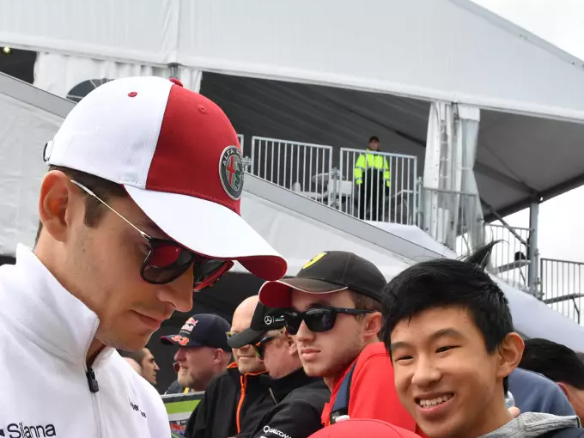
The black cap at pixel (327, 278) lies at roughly 188.4 cm from the camera.
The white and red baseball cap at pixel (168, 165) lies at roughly 99.0 cm from the camera.
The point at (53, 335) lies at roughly 101.8 cm from the camera.
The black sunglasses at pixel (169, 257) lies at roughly 99.3 cm from the camera.
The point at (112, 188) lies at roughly 100.3 cm from the camera.
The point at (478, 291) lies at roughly 135.3 cm from the camera.
